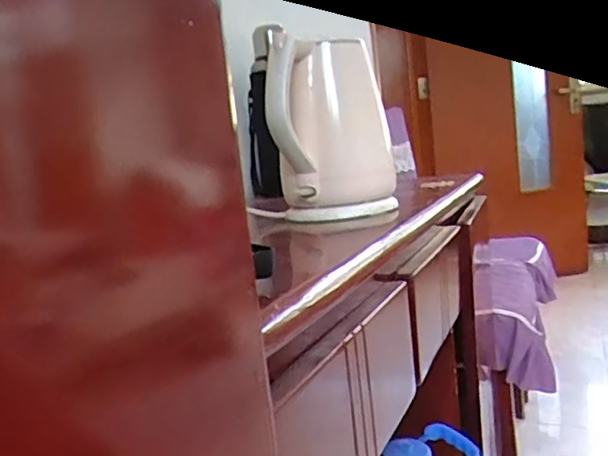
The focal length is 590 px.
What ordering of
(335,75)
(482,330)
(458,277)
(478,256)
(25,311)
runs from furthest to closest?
(25,311) > (478,256) > (482,330) > (458,277) > (335,75)

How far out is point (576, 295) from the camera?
103.62 inches

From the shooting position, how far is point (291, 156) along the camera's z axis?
2.297ft

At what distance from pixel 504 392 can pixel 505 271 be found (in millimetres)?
314

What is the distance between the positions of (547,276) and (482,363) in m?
0.461

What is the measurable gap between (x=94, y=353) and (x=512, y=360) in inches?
35.58

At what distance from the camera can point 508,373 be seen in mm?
1278

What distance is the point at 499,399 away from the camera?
1312 millimetres

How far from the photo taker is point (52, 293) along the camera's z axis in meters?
1.902

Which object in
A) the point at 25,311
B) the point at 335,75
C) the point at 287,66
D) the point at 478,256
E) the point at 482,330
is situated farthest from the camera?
the point at 25,311

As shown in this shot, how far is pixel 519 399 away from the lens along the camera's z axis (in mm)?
1736

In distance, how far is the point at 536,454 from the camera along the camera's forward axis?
1582 mm

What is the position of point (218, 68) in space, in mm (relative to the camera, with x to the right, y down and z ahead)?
(-248, -461, 1716)

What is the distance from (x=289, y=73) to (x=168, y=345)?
727mm

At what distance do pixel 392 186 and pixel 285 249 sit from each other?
16.0 centimetres

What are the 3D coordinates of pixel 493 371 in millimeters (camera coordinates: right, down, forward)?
(410, 310, 1282)

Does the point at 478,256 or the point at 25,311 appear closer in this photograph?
the point at 478,256

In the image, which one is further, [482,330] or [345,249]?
[482,330]

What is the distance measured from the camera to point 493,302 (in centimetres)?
136.6

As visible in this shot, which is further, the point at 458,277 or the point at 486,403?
the point at 486,403

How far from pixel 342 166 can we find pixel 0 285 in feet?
5.012

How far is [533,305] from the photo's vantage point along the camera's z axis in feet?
4.986

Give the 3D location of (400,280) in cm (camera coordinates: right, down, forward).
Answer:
(9.9, 5.3, 60.8)
